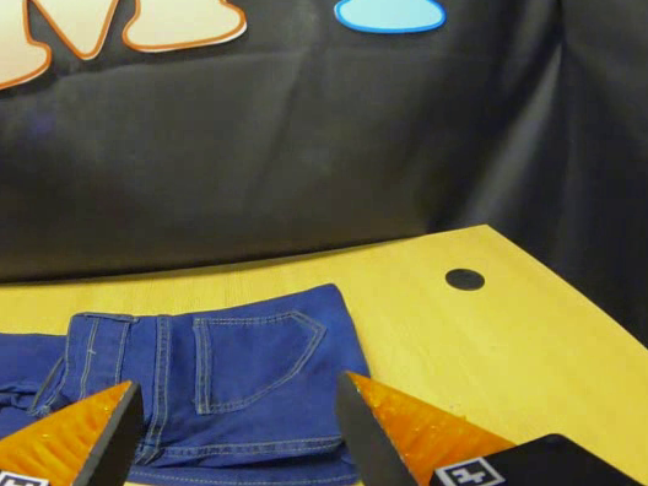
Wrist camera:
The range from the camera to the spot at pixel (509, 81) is 578 millimeters.
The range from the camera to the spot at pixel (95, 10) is 331 millimeters.
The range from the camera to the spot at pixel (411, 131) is 544 millimeters.
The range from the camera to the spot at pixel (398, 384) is 358 millimeters.
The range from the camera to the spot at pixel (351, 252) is 597 millimeters.
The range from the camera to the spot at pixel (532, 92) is 613 millimeters.
